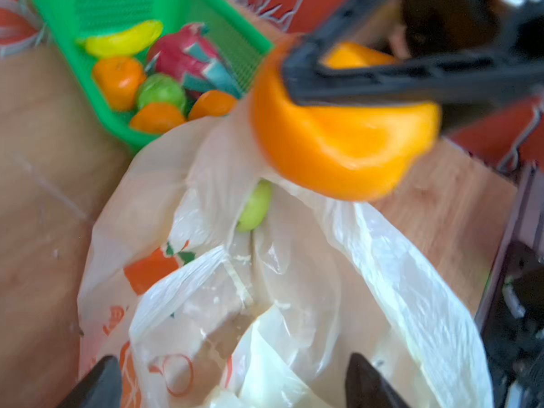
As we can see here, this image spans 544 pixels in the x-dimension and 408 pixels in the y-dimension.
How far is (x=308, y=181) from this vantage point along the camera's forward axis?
0.12 m

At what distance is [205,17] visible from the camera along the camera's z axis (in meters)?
0.51

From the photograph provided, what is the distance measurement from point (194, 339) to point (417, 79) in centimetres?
27.5

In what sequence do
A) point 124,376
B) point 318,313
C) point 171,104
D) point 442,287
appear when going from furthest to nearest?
1. point 171,104
2. point 318,313
3. point 442,287
4. point 124,376

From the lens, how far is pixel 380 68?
10.2 centimetres

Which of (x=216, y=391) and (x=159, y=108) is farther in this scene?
(x=159, y=108)

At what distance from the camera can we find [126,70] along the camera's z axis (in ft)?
1.28

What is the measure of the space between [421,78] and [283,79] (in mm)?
43

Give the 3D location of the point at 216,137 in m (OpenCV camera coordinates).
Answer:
(-0.036, -0.039, 0.188)

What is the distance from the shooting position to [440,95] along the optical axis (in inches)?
4.24

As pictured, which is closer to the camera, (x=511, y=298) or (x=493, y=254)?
(x=511, y=298)

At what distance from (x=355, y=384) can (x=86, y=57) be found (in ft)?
1.84

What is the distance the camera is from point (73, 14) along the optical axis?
449 mm

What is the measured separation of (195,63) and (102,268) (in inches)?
11.37

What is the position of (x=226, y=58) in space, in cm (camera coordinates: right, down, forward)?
(-7.9, -22.6, 49.5)

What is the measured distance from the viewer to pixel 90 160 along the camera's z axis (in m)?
0.36

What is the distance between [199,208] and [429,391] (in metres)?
0.20

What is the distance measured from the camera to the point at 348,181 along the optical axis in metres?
0.12

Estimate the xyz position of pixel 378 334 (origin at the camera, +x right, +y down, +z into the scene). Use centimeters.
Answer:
(8.4, 10.0, 26.9)

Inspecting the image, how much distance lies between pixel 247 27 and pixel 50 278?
405 millimetres

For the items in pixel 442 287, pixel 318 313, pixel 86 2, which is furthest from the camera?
pixel 86 2

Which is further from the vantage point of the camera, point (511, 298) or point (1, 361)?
point (511, 298)

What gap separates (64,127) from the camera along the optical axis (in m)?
0.38
